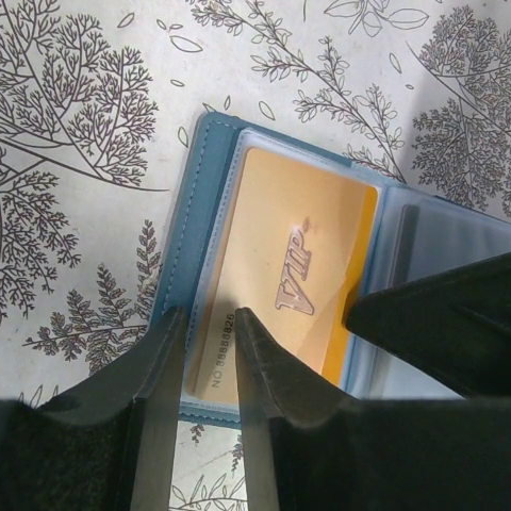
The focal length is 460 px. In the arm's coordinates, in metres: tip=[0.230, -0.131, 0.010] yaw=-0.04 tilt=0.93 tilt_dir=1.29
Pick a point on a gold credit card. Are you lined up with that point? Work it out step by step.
Gold credit card: at (296, 242)
Spot straight below the gripper: (207, 316)
Offset right in the picture: about 0.032 m
Offset up in the picture: about 0.025 m
Picture right, in the arm's axes = (cos(yaw), sin(yaw)) = (cos(-0.04), sin(-0.04)) = (0.999, -0.040)
Picture up, in the arm's axes = (-sin(yaw), cos(yaw)) = (0.040, 0.999)
Move = offset right * picture right + offset up * picture up = 0.032 * (0.999, -0.040) + 0.025 * (0.040, 0.999) = (0.033, 0.024) m
New position = tip + move = (0.230, -0.131) + (0.033, 0.024) = (0.263, -0.107) m
Length of the move = sqrt(0.033^2 + 0.024^2) = 0.041 m
Lined up (within 0.02 m)? 0.041 >= 0.02, so no
